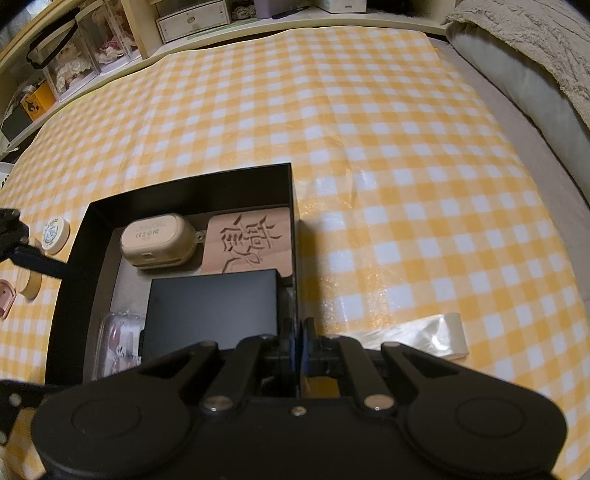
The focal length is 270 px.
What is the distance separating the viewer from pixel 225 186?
0.677ft

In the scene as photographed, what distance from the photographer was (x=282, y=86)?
1.078 ft

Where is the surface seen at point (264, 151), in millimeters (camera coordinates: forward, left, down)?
(281, 39, -116)

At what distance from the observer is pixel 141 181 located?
0.285m

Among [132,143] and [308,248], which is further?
[132,143]

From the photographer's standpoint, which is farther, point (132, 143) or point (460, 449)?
point (132, 143)

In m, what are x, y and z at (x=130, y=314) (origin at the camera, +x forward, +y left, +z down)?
(0.214, 0.154, 0.049)

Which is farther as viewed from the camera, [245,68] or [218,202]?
[245,68]

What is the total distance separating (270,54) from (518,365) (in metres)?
0.532

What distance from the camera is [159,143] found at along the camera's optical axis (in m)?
0.310

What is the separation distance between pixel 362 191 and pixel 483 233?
0.409 ft

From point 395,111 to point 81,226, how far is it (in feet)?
1.193

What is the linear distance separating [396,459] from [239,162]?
0.288 m

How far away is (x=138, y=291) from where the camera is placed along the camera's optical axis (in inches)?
8.81

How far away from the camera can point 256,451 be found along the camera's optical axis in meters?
0.041

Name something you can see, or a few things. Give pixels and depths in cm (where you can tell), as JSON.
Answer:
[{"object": "checked cloth", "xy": [368, 147], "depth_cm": 27.1}, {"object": "wooden disc", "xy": [31, 286]}, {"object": "clear wrapper", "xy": [412, 334]}, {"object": "round white tin", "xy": [53, 236]}]

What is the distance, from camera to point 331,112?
0.972 feet

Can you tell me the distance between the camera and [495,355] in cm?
17.4
